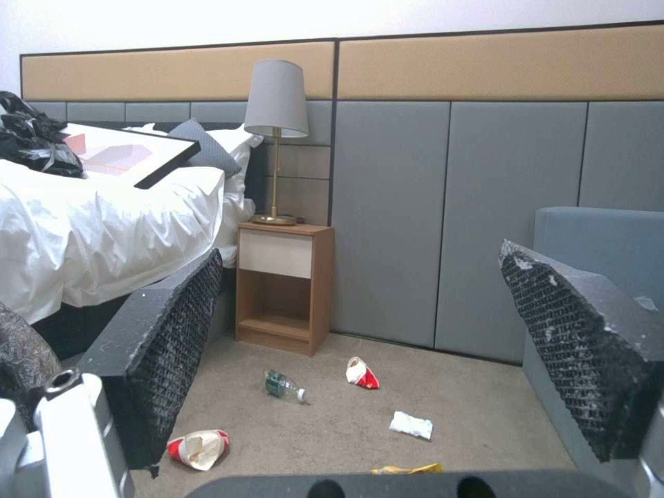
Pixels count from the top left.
Question: Compute the depth of the spot at <395, 386> in camera coordinates. Use meters.
Answer: 1.3 meters, roughly.

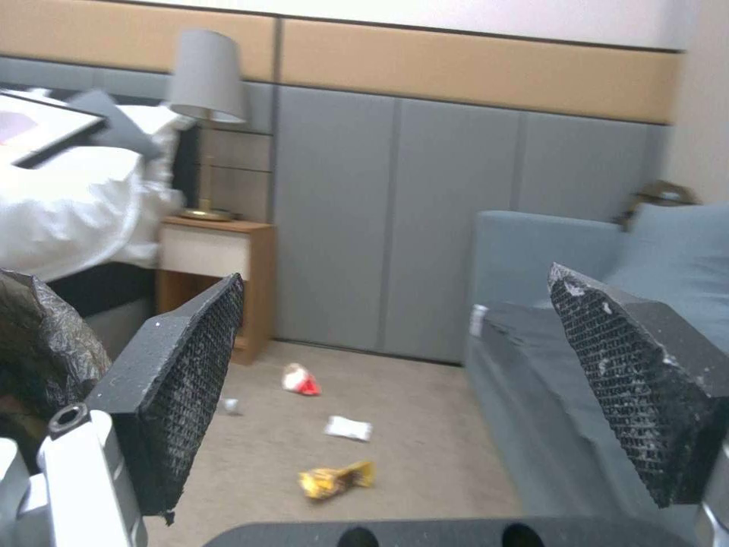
Question: Compute the depth of the spot at <247, 233> in camera coordinates. Use meters.
Answer: 1.4 meters, roughly.

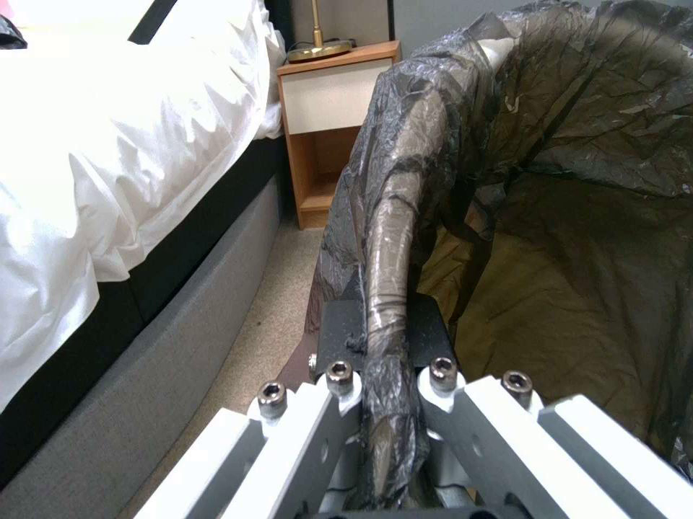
Question: Compute the depth of the spot at <27, 334> in camera coordinates. Use meters.
Answer: 0.4 meters, roughly.

